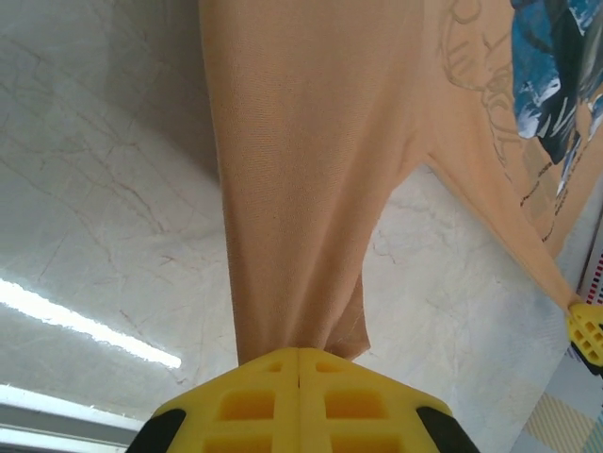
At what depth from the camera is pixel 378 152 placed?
0.180m

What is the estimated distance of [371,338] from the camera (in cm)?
27.1

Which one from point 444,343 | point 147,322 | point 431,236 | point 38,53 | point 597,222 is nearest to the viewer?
point 38,53

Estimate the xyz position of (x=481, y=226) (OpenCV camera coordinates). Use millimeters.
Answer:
(163, -2, 322)

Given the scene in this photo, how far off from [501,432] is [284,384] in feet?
2.193

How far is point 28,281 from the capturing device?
129 millimetres

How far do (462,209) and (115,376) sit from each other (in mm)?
262

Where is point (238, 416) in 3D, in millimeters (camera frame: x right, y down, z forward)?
(-11, 37, 72)

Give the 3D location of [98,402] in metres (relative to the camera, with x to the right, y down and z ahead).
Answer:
(-0.085, 0.075, 0.158)

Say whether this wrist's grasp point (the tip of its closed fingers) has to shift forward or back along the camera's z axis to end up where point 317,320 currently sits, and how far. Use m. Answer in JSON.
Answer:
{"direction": "forward", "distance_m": 0.020}

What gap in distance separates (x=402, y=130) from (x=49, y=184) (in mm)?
158

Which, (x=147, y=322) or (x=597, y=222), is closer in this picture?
(x=147, y=322)

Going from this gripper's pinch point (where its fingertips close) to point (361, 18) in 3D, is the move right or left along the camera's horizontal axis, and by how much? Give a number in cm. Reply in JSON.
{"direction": "right", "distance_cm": 2.8}

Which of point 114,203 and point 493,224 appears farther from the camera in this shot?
point 493,224

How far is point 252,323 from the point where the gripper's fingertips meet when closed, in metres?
0.018

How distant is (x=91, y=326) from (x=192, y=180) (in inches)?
2.78

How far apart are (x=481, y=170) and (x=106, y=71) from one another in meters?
0.249

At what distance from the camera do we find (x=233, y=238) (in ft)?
0.384

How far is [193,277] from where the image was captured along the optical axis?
0.168 m

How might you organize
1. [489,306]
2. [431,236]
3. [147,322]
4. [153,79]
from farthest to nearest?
[489,306] > [431,236] > [147,322] > [153,79]

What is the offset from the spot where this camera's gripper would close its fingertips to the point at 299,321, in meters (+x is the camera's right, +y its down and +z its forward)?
(0.000, -0.008, 0.015)

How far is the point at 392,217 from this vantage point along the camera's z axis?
0.242 m

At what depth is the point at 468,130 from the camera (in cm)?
25.0

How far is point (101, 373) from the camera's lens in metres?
0.155

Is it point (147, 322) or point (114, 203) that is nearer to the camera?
point (114, 203)

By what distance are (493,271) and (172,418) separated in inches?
14.82

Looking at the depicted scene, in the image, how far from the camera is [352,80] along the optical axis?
16.4 centimetres
